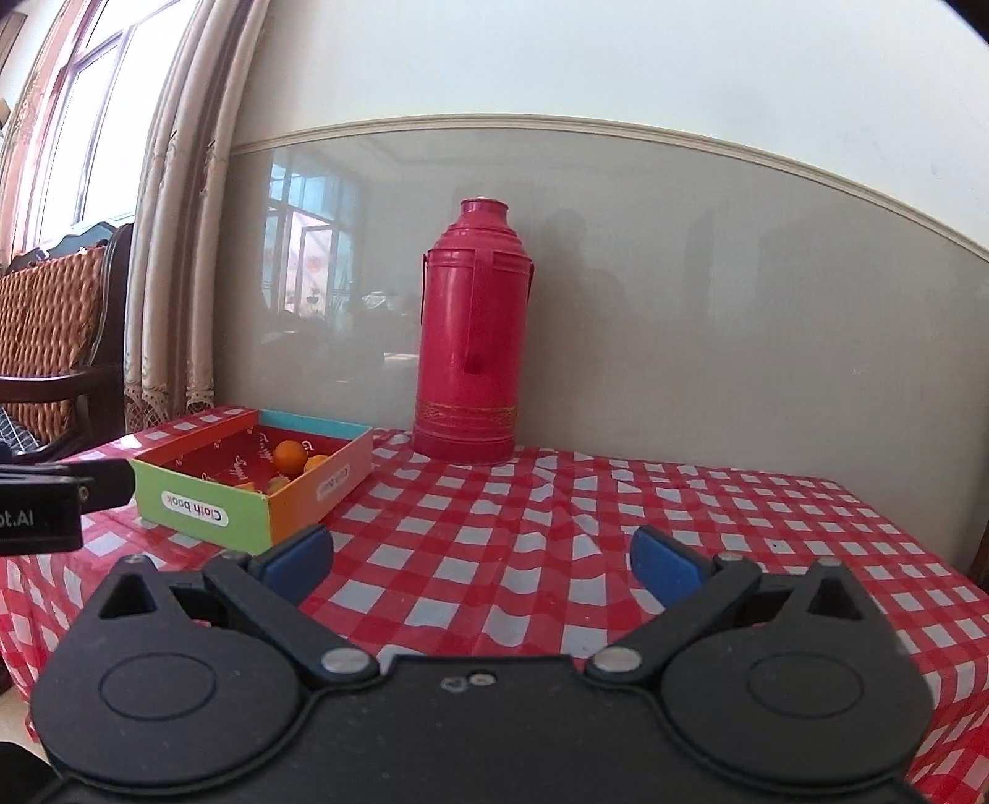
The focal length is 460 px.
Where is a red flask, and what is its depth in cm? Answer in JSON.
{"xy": [479, 269], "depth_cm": 55.1}
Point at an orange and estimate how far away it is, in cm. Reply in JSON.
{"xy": [290, 456], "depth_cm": 49.7}
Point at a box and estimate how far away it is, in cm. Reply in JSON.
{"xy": [186, 478], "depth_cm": 31.9}
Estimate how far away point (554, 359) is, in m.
0.736
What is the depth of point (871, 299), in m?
0.602
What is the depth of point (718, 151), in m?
0.617
